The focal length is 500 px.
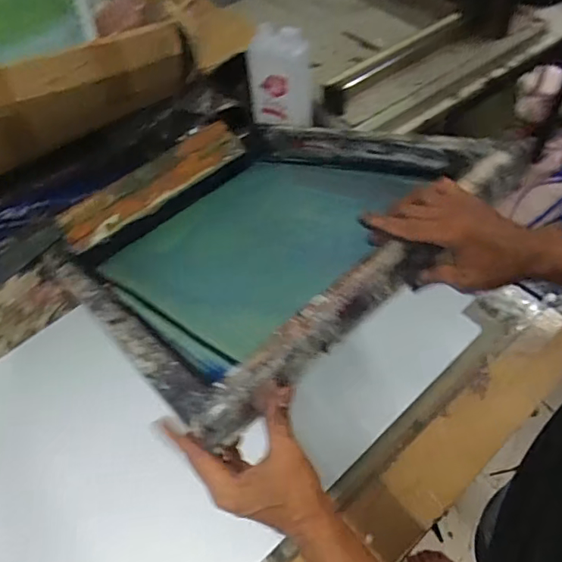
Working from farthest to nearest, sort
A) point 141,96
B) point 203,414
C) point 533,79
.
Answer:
point 533,79 → point 141,96 → point 203,414

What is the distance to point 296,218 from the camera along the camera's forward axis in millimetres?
695

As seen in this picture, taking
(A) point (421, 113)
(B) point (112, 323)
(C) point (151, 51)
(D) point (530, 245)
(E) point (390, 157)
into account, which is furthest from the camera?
(A) point (421, 113)

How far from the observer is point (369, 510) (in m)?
0.598

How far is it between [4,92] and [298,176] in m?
0.434

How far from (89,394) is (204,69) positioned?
24.99 inches

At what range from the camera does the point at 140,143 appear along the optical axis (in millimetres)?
1078

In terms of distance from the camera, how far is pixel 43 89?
2.354 feet

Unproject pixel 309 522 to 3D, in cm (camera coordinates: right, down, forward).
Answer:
(2.3, 19.4, 39.9)

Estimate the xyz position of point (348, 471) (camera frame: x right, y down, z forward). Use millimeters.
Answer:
(86, 242, 631)

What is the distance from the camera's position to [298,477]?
40.7 centimetres

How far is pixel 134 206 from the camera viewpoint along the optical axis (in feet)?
2.702

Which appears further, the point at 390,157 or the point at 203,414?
the point at 390,157

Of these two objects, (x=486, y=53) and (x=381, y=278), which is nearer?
(x=381, y=278)

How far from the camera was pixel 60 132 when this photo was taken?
0.814m

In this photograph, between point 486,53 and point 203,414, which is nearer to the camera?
point 203,414

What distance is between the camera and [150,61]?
0.786m

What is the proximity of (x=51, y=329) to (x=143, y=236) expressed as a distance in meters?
0.201

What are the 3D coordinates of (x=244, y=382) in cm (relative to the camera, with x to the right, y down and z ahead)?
(-3.0, 8.3, 40.6)

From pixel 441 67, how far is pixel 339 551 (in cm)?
102.9

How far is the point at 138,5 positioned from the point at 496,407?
1046 mm

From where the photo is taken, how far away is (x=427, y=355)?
0.716 m

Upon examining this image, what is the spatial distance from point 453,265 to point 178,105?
735mm
